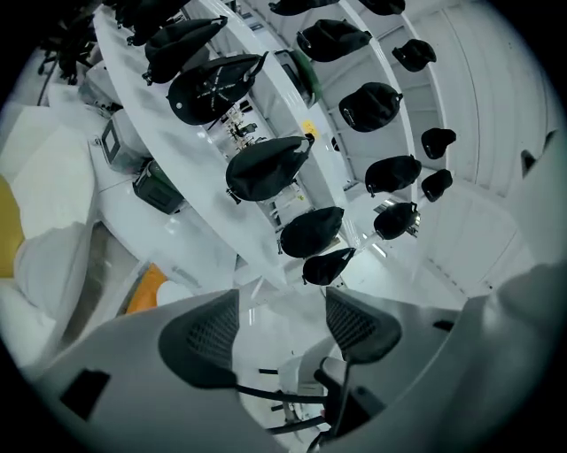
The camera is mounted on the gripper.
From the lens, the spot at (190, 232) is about 79.0 cm away.
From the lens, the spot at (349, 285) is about 378.5 cm away.
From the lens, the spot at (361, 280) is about 369.0 cm away.
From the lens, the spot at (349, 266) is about 414.9 cm away.
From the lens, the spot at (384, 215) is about 56.7 cm away.
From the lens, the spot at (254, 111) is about 71.4 cm away.
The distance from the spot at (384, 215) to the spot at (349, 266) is 422.1 cm.
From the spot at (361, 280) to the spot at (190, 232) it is 455.2 cm.
